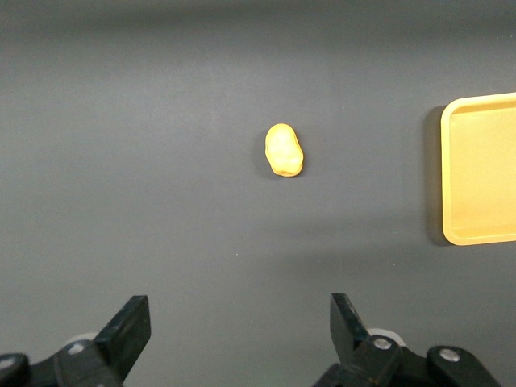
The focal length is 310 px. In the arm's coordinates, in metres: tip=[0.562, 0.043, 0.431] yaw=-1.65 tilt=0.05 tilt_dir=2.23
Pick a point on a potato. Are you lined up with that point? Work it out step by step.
Potato: pixel (285, 150)
Going straight down, the gripper lands at: (264, 200)
Offset right in the image: about 0.039 m
Offset up in the image: about 0.094 m
Image right, in the arm's axes = (cos(yaw), sin(yaw)) = (cos(-1.65), sin(-1.65)) = (-0.079, -0.997)
Image up, in the arm's axes = (-sin(yaw), cos(yaw)) = (0.997, -0.079)
Move = offset right * image right + offset up * image up = 0.039 * (-0.079, -0.997) + 0.094 * (0.997, -0.079) = (0.091, -0.046) m
New position = tip + move = (0.562, 0.043) + (0.091, -0.046) = (0.653, -0.003) m
Distance to move = sqrt(0.091^2 + (-0.046)^2) = 0.102 m
Lined up (within 0.02 m)? 0.102 >= 0.02, so no
